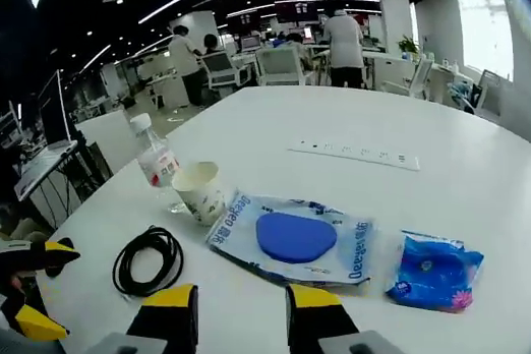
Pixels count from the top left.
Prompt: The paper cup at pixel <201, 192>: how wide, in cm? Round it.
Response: roughly 6 centimetres

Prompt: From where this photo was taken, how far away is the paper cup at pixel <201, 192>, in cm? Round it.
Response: roughly 28 centimetres

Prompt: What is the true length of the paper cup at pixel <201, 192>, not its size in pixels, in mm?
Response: roughly 89 millimetres

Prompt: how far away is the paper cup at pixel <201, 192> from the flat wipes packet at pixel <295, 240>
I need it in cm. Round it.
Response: roughly 13 centimetres

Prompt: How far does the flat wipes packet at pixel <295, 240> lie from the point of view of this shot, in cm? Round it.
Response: roughly 26 centimetres

